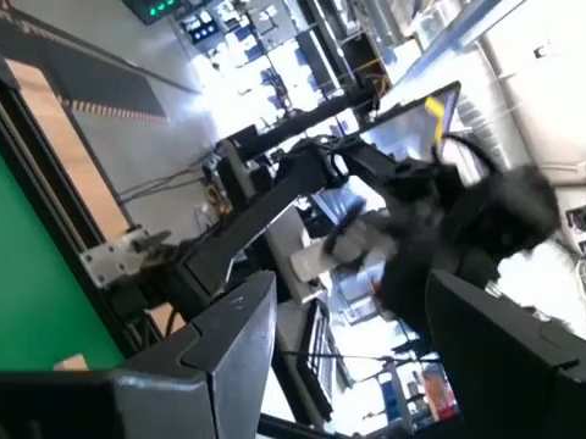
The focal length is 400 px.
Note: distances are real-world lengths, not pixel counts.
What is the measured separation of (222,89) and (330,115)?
4.222 m

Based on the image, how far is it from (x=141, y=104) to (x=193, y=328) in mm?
3571

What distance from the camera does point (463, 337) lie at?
0.268 feet

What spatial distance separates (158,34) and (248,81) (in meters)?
1.143

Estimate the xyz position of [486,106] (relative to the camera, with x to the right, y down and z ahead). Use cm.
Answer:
(187.7, -109.6, 374.6)

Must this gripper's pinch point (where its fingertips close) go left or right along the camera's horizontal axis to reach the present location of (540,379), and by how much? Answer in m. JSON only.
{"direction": "right", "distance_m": 0.023}

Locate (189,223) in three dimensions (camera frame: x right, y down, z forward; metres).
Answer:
(-0.794, 0.033, 3.097)

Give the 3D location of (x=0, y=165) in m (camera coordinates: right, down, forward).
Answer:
(-0.359, -0.067, 0.498)

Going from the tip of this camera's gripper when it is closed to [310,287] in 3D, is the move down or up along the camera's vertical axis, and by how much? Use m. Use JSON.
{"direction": "down", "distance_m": 0.156}

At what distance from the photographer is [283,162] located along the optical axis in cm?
63.4

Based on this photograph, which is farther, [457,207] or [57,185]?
[57,185]

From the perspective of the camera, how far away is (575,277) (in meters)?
3.591

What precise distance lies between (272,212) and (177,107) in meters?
3.848

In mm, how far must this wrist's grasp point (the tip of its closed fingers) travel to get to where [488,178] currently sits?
247

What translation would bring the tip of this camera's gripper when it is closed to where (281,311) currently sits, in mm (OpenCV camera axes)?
(-44, 216, 904)

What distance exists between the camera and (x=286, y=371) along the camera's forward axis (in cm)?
90.4

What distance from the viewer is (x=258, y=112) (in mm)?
4874

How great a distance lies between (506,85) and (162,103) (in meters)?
3.290

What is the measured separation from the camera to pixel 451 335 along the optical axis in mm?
87

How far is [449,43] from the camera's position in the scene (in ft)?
9.293

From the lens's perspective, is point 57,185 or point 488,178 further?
point 57,185

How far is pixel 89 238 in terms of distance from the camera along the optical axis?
0.568m

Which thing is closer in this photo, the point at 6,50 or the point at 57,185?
the point at 57,185

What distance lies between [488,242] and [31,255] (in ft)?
1.614

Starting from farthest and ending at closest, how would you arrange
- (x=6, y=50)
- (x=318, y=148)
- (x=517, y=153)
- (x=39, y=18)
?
(x=517, y=153) > (x=39, y=18) > (x=6, y=50) > (x=318, y=148)

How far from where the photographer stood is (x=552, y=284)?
3.649 m

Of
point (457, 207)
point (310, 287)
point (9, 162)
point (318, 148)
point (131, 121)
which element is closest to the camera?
point (457, 207)
